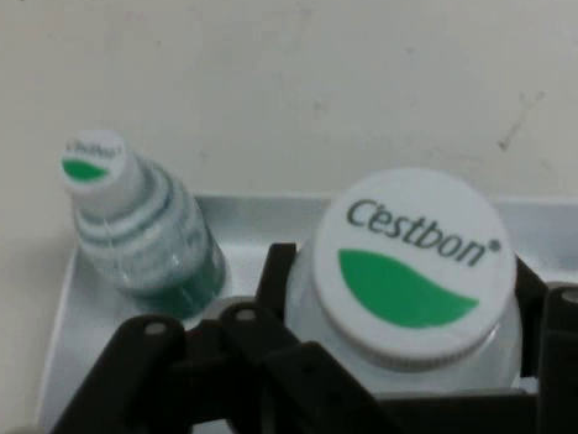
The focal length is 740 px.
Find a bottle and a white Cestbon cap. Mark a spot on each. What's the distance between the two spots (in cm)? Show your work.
Bottle: pixel (140, 229), depth: about 33.6 cm
White Cestbon cap: pixel (413, 267), depth: about 14.5 cm
Offset across the image: about 8.4 cm
Depth offset = 33.6 - 14.5 = 19.1 cm
Total distance = sqrt(offset across the image^2 + depth offset^2) = sqrt(8.4^2 + 19.1^2) = 20.9 cm
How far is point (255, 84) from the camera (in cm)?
53.7
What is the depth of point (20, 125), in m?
0.556
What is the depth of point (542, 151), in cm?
48.4
